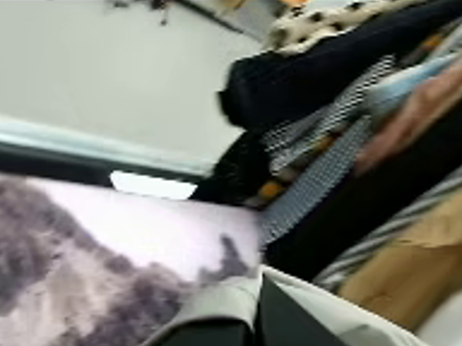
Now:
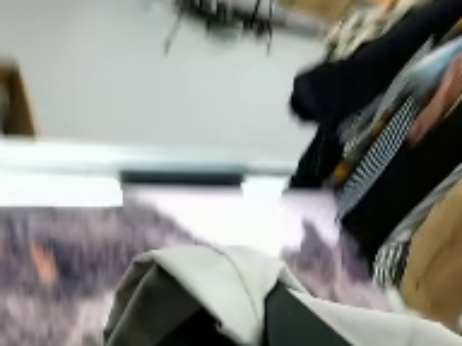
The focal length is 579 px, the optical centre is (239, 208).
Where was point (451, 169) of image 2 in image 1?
[399, 208]
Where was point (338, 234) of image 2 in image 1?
[260, 261]
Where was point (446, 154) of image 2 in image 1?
[396, 196]
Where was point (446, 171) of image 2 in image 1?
[393, 214]
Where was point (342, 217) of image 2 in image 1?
[266, 244]
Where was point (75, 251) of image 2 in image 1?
out of view
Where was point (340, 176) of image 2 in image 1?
[269, 197]
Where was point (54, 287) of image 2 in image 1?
out of view
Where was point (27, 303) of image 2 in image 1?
out of view
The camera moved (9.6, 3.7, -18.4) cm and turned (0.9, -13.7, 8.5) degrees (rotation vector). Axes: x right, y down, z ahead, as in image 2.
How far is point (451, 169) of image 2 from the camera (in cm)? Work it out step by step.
In image 1: (399, 208)
Lens distortion: small
Without the rotation = (399, 208) rotated by (-0.9, 13.7, -8.5) degrees = (560, 180)
Parallax in x = 560 - 451 = 109 px
Pixels from centre = 560 - 239 = 321 px
Depth = (focal length * move right - pixels from centre * move ahead) / parallax = (579 * 9.6 - 321 * (-18.4)) / 109 = (5558.4 - (-5906.4)) / 109 = 11464.8 / 109 = 105.2 cm
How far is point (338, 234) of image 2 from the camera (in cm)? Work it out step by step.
In image 1: (260, 261)
Lens distortion: small
Without the rotation = (260, 261) rotated by (-0.9, 13.7, -8.5) degrees = (411, 258)
Parallax in x = 411 - 338 = 73 px
Pixels from centre = 411 - 239 = 172 px
Depth = (focal length * move right - pixels from centre * move ahead) / parallax = (579 * 9.6 - 172 * (-18.4)) / 73 = (5558.4 - (-3164.8)) / 73 = 8723.2 / 73 = 119.5 cm
